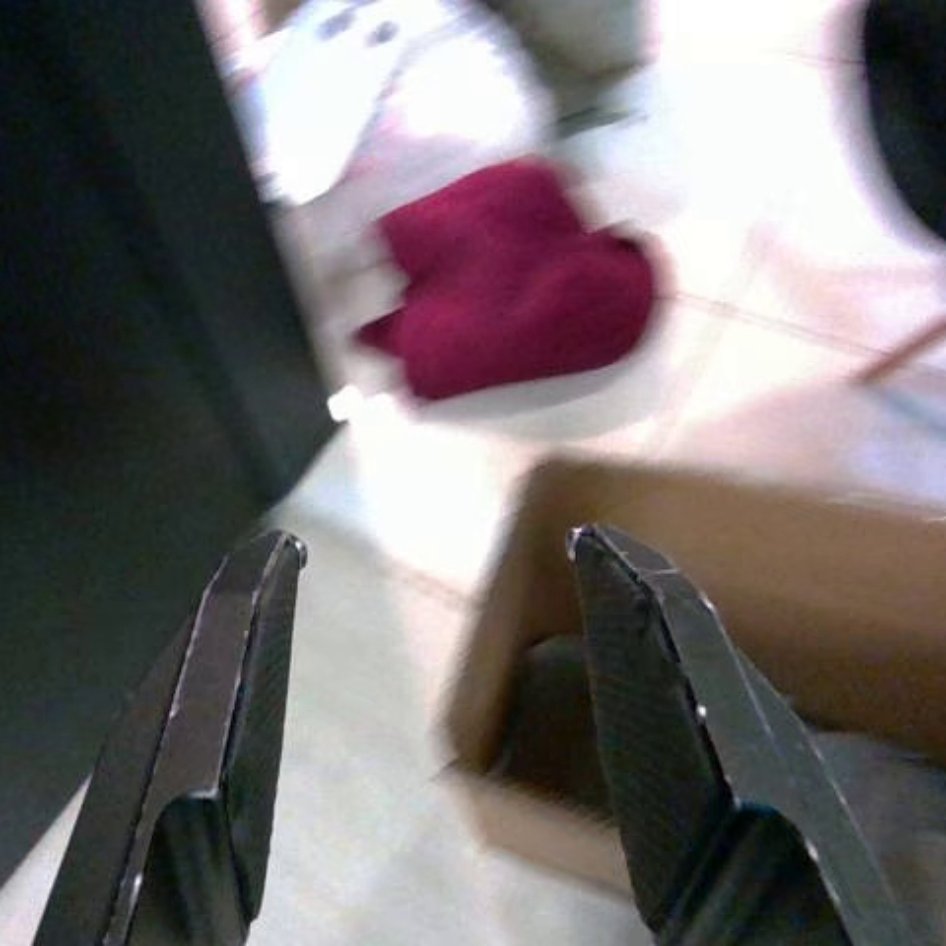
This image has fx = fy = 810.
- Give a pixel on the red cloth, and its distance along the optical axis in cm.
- 513,286, 89.1 cm
